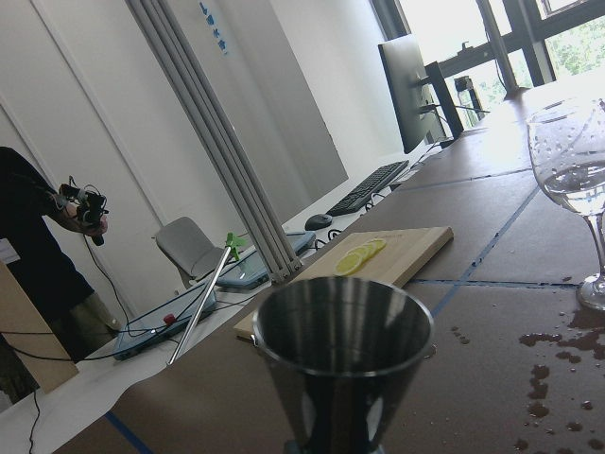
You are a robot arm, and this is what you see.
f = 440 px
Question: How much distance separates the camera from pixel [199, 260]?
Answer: ~2282 mm

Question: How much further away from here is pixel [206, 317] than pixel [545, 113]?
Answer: ~772 mm

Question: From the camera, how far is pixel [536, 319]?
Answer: ~464 mm

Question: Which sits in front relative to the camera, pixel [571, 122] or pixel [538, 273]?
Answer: Pixel [571, 122]

